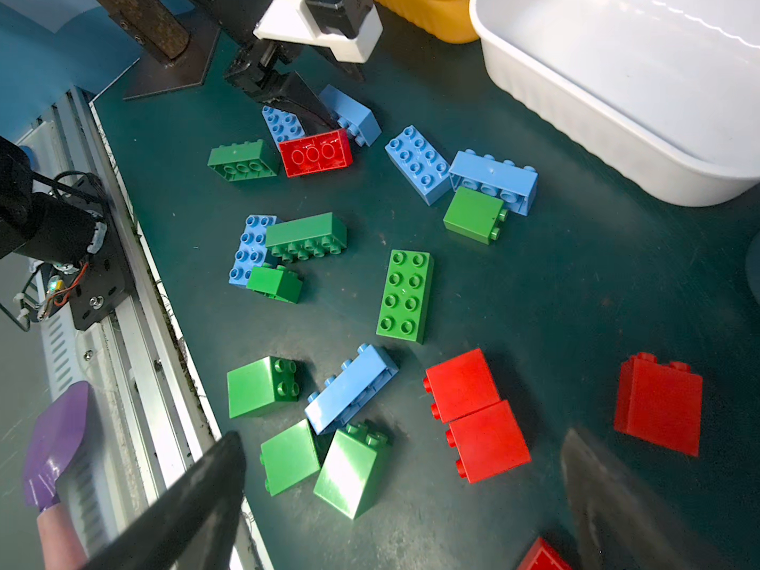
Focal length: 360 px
Query: Suppose the gripper slides to the right. Is it moving toward the red lego at (657, 392)? Reply YES or NO.
Result: YES.
Query: To reach the red lego at (657, 392), which vertical direction in the picture must the long green lego at (409, 276) travel?
Result: Down.
Query: Vertical direction only, in the image: which way is the white tub at (703, 63) from the red lego at (657, 392), up or down?
Result: Up.
Query: In the photo, is the white tub at (703, 63) further right or further left than the long green lego at (409, 276)?
Result: Right.
Query: Is 20 centimeters forward too far, in the sense that the gripper's fingertips would go past the white tub at (703, 63)? Reply YES or NO.
Result: NO.
